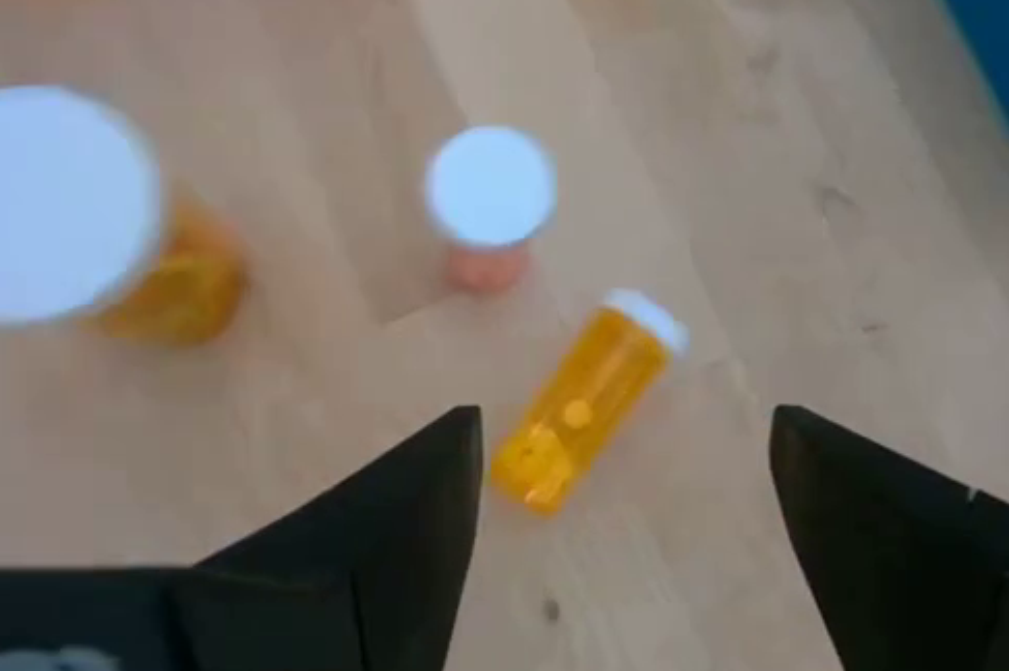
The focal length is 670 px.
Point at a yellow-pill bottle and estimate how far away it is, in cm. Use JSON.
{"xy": [632, 336], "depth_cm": 17.7}
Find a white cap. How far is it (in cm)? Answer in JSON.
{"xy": [25, 168], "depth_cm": 12.1}
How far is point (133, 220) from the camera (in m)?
0.122
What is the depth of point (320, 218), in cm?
19.2
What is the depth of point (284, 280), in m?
0.188
